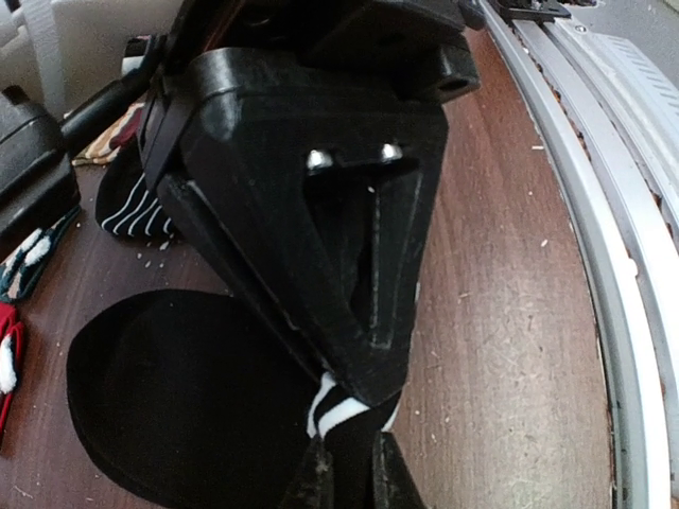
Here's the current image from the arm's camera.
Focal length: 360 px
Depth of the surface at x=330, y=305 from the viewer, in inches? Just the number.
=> 2.8
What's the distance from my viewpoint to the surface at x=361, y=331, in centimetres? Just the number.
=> 7.9
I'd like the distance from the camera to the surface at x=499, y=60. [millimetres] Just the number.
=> 199
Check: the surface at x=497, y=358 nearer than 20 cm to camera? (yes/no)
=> yes
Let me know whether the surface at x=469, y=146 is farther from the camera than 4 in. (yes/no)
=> yes
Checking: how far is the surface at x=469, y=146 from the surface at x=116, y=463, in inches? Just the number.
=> 8.0
